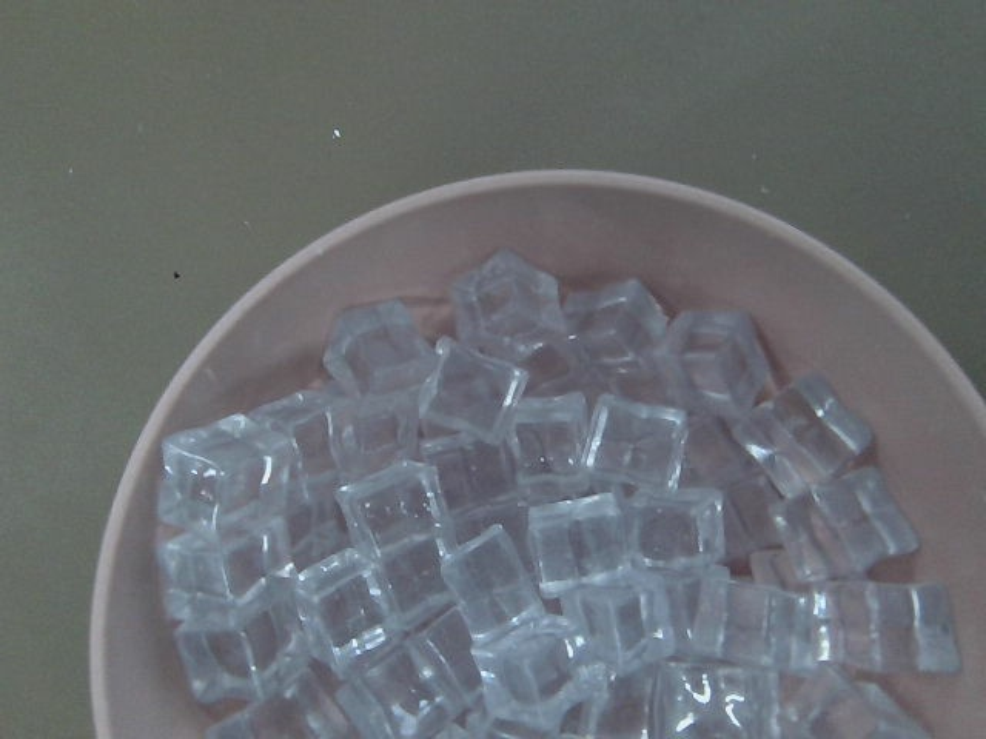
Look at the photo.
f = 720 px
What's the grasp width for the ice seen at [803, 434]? 1.1 inches.
